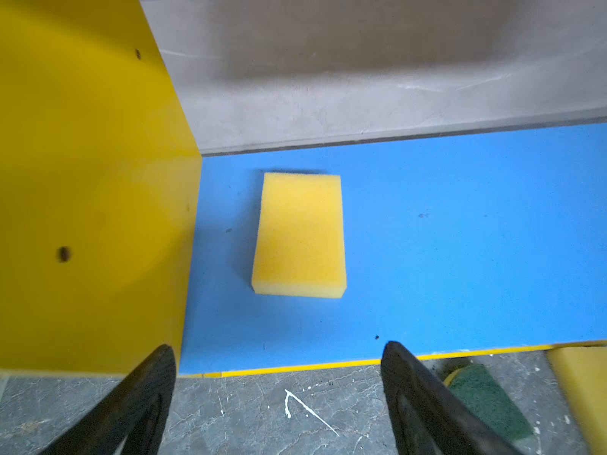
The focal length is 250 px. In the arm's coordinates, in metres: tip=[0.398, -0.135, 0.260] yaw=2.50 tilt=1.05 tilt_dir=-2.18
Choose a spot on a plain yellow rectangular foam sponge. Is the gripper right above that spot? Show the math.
Plain yellow rectangular foam sponge: pixel (300, 240)
Where the gripper would land: (288, 386)
Gap right in the picture: about 0.016 m
Gap up in the picture: about 0.088 m
Picture right, in the arm's axes = (cos(yaw), sin(yaw)) = (cos(2.50), sin(2.50)) = (-0.801, 0.598)
Picture up, in the arm's axes = (-sin(yaw), cos(yaw)) = (-0.598, -0.801)
Move = gap right * picture right + gap up * picture up = 0.016 * (-0.801, 0.598) + 0.088 * (-0.598, -0.801) = (-0.065, -0.061) m
New position = tip + move = (0.398, -0.135) + (-0.065, -0.061) = (0.333, -0.196) m
Distance to move = sqrt((-0.065)^2 + (-0.061)^2) = 0.089 m
Lined up (within 0.02 m)? 0.089 >= 0.02, so no
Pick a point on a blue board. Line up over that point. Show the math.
Blue board: pixel (495, 225)
Where the gripper would land: (288, 386)
Gap right in the picture: about 0.196 m
Gap up in the picture: about 0.112 m
Picture right, in the arm's axes = (cos(yaw), sin(yaw)) = (cos(2.50), sin(2.50)) = (-0.801, 0.598)
Picture up, in the arm's axes = (-sin(yaw), cos(yaw)) = (-0.598, -0.801)
Move = gap right * picture right + gap up * picture up = 0.196 * (-0.801, 0.598) + 0.112 * (-0.598, -0.801) = (-0.224, 0.027) m
New position = tip + move = (0.398, -0.135) + (-0.224, 0.027) = (0.174, -0.108) m
Distance to move = sqrt((-0.224)^2 + 0.027^2) = 0.226 m
Lined up before moving (within 0.02 m)? 0.226 >= 0.02, so no
